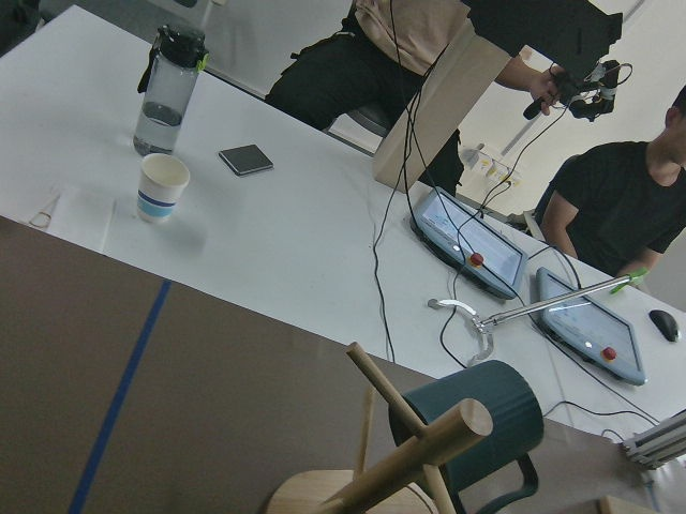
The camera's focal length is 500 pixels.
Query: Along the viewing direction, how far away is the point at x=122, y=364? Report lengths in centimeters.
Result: 51.9
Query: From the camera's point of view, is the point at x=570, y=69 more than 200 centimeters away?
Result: no
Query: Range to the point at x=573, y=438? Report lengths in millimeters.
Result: 796
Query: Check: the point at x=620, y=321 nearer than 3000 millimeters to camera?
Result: yes
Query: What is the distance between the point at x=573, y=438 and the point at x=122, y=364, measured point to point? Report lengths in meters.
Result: 0.682
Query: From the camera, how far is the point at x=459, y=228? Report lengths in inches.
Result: 47.8
